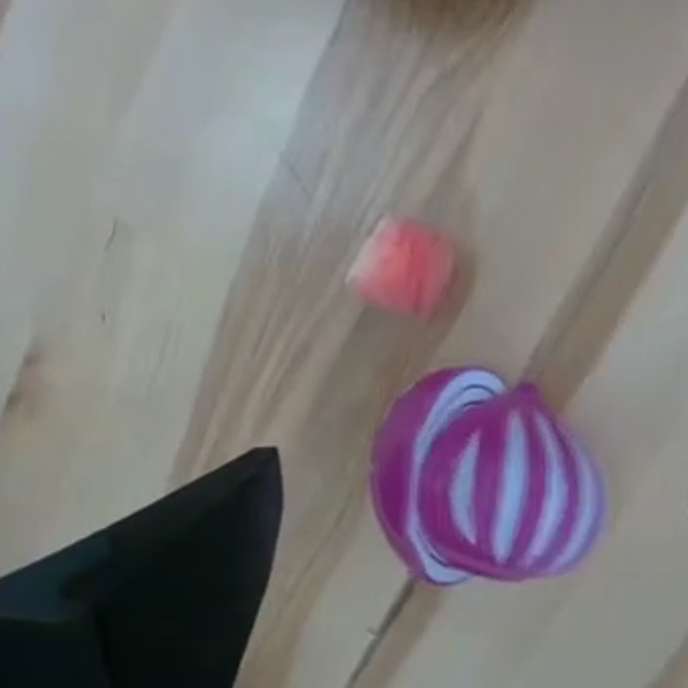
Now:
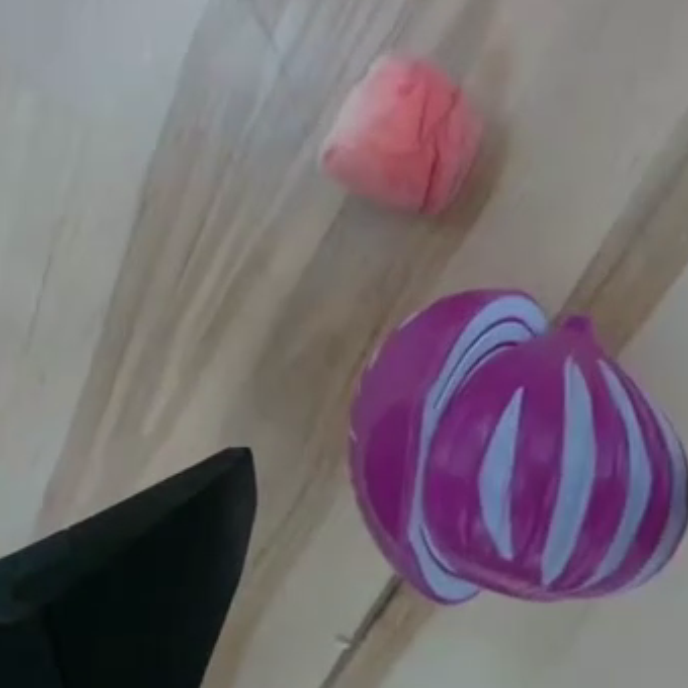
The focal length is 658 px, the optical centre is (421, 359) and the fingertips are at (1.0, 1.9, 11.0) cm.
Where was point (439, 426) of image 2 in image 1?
[426, 459]
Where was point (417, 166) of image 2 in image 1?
[408, 289]
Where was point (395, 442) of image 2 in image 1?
[396, 469]
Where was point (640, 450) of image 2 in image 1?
[558, 469]
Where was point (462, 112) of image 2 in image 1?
[441, 248]
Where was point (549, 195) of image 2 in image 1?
[505, 300]
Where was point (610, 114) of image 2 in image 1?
[544, 244]
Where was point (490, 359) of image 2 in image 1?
[462, 413]
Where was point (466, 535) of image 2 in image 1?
[446, 531]
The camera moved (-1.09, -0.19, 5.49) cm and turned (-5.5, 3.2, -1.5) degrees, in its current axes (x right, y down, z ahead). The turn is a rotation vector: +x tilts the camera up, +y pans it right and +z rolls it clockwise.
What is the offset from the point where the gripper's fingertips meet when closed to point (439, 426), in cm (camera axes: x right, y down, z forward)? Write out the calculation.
In image 1: (426, 459)
Lens distortion: small
With the camera's turn undone = (426, 459) rotated by (5.5, -3.2, 1.5) degrees = (388, 395)
Shift in x = 388 − 439 = -51 px
Pixels from centre = 388 − 421 = -33 px
Depth = (focal length × move right − pixels from centre × move ahead) ÷ shift = (658 × (-1.09) − (-33) × 5.49) ÷ (-51) = (-717.22 − (-181.17)) ÷ (-51) = -536.05 ÷ (-51) = 10.5 cm
Right of the camera = (x − centre x) × depth ÷ focal length = (439 − 421) × 10.5 ÷ 658 = 0.3 cm
Down from the camera = (y − centre y) × depth ÷ focal length = (426 − 359) × 10.5 ÷ 658 = 1.1 cm
From the fingertips = (right, down, depth) − fingertips = (0.3, 1.1, 10.5) − (1.0, 1.9, 11.0) = (-0.7, -0.8, -0.5) cm
Between the fingers? yes
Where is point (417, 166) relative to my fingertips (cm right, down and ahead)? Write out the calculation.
In image 1: (408, 289)
Lens distortion: small
With the camera's turn undone = (408, 289) rotated by (5.5, -3.2, 1.5) degrees = (373, 223)
Shift in y = 223 − 166 = 57 px
Pixels from centre = 223 − 359 = -136 px
Depth = (focal length × move down − pixels from centre × move ahead) ÷ shift = (658 × (-0.19) − (-136) × 5.49) ÷ 57 = (-125.02 − (-746.64)) ÷ 57 = 621.62 ÷ 57 = 10.9 cm
Right of the camera = (x − centre x) × depth ÷ focal length = (417 − 421) × 10.9 ÷ 658 = -0.1 cm
Down from the camera = (y − centre y) × depth ÷ focal length = (166 − 359) × 10.9 ÷ 658 = -3.2 cm
From the fingertips = (right, down, depth) − fingertips = (-0.1, -3.2, 10.9) − (1.0, 1.9, 11.0) = (-1.1, -5.1, -0.1) cm
Between the fingers? no
